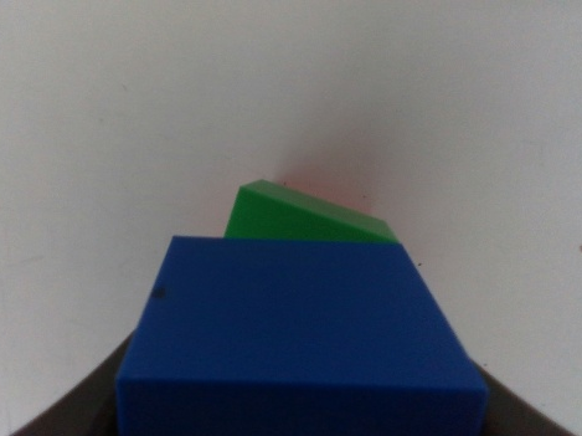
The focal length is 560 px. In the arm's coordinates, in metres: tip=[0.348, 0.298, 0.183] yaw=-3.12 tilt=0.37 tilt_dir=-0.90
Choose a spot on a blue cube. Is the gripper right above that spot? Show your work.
Blue cube: at (297, 352)
Spot straight below the gripper: (283, 372)
Offset right in the picture: about 0.006 m
Offset up in the picture: about 0.012 m
Picture right, in the arm's axes = (cos(yaw), sin(yaw)) = (cos(-3.12), sin(-3.12)) = (-1.000, -0.022)
Picture up, in the arm's axes = (-sin(yaw), cos(yaw)) = (0.022, -1.000)
Move = offset right * picture right + offset up * picture up = 0.006 * (-1.000, -0.022) + 0.012 * (0.022, -1.000) = (-0.006, -0.012) m
Goal = tip + move = (0.348, 0.298) + (-0.006, -0.012) = (0.342, 0.286) m
Distance to move = sqrt((-0.006)^2 + (-0.012)^2) = 0.013 m
Lined up (within 0.02 m)? 0.013 < 0.02, so yes
